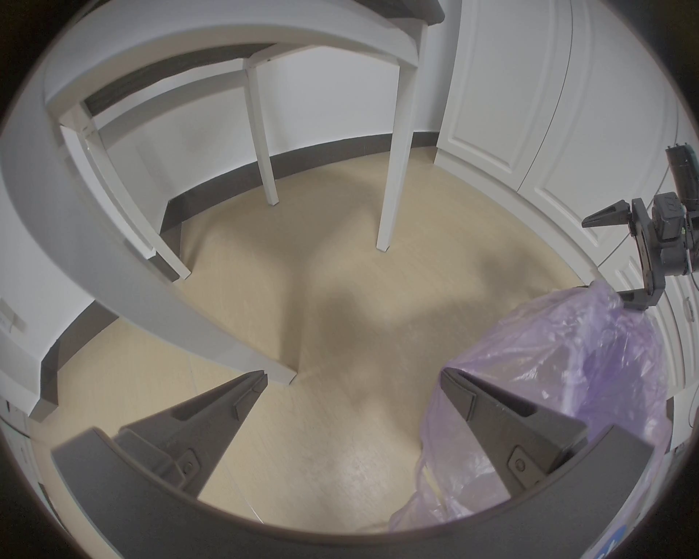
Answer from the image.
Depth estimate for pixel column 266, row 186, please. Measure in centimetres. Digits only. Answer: 48.4
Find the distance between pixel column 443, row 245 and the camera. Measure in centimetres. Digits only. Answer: 44.7
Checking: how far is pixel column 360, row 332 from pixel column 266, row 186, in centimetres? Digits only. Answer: 47.5
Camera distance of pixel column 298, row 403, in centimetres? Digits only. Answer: 25.2
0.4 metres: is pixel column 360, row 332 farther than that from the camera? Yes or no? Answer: No.
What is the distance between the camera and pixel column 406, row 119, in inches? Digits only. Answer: 8.1
